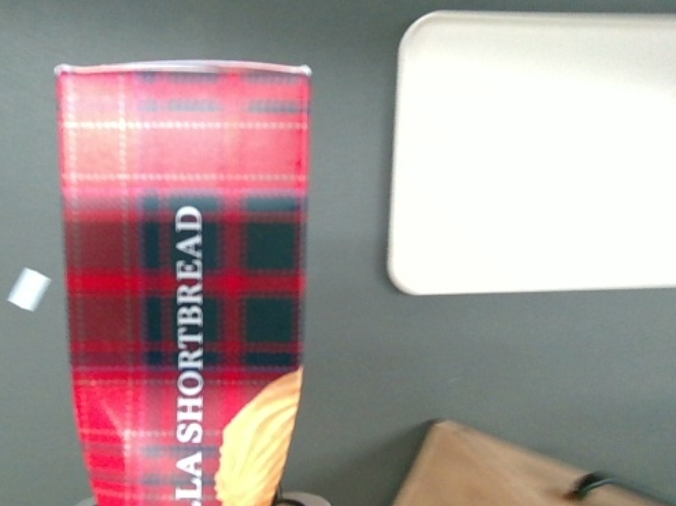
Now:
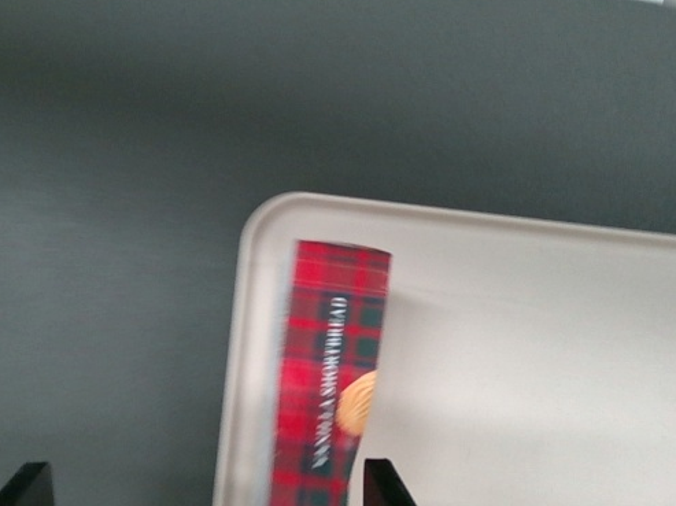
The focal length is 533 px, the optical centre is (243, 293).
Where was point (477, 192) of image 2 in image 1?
[541, 0]
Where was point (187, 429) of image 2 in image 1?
[370, 171]
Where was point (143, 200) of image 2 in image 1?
[335, 25]
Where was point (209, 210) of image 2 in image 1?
[376, 28]
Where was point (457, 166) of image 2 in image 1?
out of view
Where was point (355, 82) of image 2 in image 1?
out of view
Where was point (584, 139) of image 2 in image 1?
out of view
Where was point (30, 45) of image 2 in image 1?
out of view
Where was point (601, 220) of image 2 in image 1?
[616, 11]
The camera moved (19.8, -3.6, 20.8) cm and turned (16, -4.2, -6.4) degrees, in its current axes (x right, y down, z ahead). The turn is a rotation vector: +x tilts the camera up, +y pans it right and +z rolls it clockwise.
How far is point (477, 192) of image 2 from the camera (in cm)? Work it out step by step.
Match in image 1: (541, 0)
Lens distortion: small
Without the rotation = (541, 0) rotated by (-16, 4.2, 6.4) degrees = (584, 197)
Shift in x = 584 - 477 = 107 px
Pixels from centre = 584 - 243 = 341 px
Depth = (focal length * move right - pixels from centre * move ahead) / shift = (533 * 19.8 - 341 * 20.8) / 107 = (10553.4 - 7092.8) / 107 = 3460.6 / 107 = 32.3 cm
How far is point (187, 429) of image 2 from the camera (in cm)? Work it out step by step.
Match in image 1: (370, 171)
Lens distortion: small
Without the rotation = (370, 171) rotated by (-16, 4.2, 6.4) degrees = (414, 338)
Shift in x = 414 - 187 = 227 px
Pixels from centre = 414 - 243 = 171 px
Depth = (focal length * move right - pixels from centre * move ahead) / shift = (533 * 19.8 - 171 * 20.8) / 227 = (10553.4 - 3556.8) / 227 = 6996.6 / 227 = 30.8 cm
